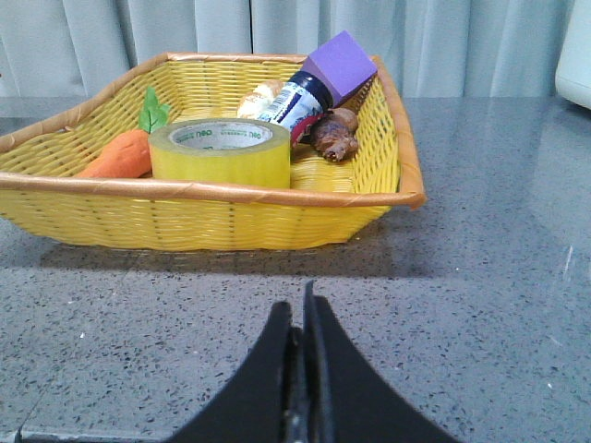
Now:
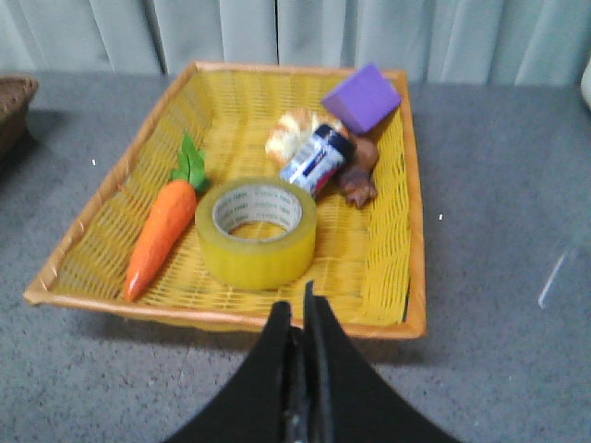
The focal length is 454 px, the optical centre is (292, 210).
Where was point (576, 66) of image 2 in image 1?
[548, 76]
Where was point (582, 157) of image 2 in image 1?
[571, 133]
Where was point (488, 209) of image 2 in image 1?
[481, 164]
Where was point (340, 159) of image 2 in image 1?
[316, 105]
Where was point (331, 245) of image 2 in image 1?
[308, 187]
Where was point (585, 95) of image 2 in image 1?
[564, 90]
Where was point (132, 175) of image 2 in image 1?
[84, 126]
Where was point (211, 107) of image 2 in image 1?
[182, 99]
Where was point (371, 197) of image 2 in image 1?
[352, 150]
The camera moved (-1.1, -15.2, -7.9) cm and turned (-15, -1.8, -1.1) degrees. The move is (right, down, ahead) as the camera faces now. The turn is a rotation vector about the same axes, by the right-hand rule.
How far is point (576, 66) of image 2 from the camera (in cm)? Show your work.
In image 1: (548, 76)
Lens distortion: small
With the camera's turn undone = (548, 76) rotated by (15, 1.8, 1.1) degrees = (605, -66)
Disparity in y = -66 - 66 = -132 px
Pixels from centre = -66 - 210 = -276 px
Depth = (focal length · move down - pixels from centre · move ahead) / disparity = (454 · (-15.2) - (-276) · (-7.9)) / (-132) = (-6900.8 - 2180.4) / (-132) = -9081.2 / (-132) = 68.8 cm
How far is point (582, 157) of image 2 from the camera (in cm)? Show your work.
In image 1: (571, 133)
Lens distortion: small
With the camera's turn undone = (571, 133) rotated by (15, 1.8, 1.1) degrees = (619, 5)
Disparity in y = 5 - 157 = -152 px
Pixels from centre = 5 - 210 = -205 px
Depth = (focal length · move down - pixels from centre · move ahead) / disparity = (454 · (-15.2) - (-205) · (-7.9)) / (-152) = (-6900.8 - 1619.5) / (-152) = -8520.3 / (-152) = 56.1 cm
